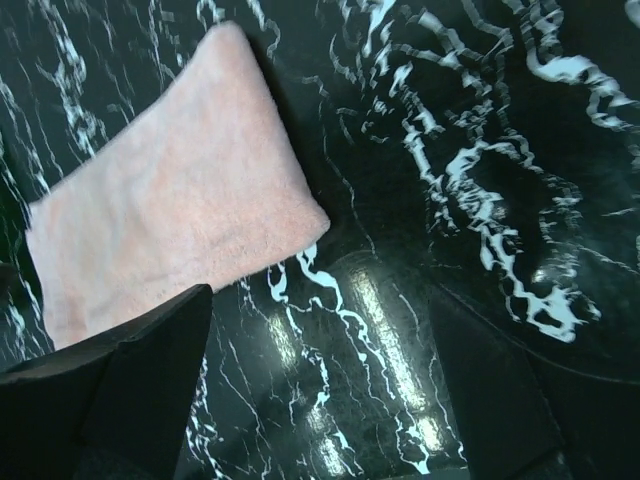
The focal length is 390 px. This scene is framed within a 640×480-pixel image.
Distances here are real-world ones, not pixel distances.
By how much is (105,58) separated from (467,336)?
0.469 meters

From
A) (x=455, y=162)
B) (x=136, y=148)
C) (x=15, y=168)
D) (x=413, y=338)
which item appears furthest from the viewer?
(x=15, y=168)

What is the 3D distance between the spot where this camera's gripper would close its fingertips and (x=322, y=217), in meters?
0.159

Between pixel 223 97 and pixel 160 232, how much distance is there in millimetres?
139

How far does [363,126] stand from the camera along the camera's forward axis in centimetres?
30.0

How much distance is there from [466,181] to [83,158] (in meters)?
0.418

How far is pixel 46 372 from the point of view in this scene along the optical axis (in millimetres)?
71

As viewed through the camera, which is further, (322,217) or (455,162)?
(322,217)

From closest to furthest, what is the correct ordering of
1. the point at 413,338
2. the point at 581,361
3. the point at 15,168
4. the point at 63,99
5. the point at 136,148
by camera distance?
the point at 581,361, the point at 413,338, the point at 136,148, the point at 63,99, the point at 15,168

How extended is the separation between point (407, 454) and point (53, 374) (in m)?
0.305

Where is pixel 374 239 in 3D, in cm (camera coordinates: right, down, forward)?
(3.9, -0.4, 30.5)

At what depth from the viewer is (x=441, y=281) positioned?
0.286m

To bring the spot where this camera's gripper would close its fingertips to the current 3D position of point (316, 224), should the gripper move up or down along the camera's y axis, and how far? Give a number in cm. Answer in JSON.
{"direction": "up", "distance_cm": 3.5}

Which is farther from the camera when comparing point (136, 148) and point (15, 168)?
point (15, 168)

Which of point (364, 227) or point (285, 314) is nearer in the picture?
point (364, 227)

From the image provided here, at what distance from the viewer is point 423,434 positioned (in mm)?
304

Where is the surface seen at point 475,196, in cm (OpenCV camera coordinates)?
(10.5, -3.3, 27.0)

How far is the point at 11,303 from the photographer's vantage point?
546mm

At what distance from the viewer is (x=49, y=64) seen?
0.457 metres

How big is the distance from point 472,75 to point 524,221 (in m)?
0.104

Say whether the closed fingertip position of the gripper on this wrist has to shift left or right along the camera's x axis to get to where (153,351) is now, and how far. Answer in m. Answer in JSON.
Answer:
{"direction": "left", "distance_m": 0.041}

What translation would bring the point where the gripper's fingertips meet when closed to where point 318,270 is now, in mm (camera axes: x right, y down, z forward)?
(-3, 3, 179)

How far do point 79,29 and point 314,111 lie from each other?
314 millimetres

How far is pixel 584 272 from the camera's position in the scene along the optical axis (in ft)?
0.808

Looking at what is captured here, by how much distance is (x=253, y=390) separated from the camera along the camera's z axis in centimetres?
37.2

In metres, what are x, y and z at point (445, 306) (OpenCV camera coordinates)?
(0.041, 0.021, 0.132)

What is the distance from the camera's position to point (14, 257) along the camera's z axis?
20.87 inches
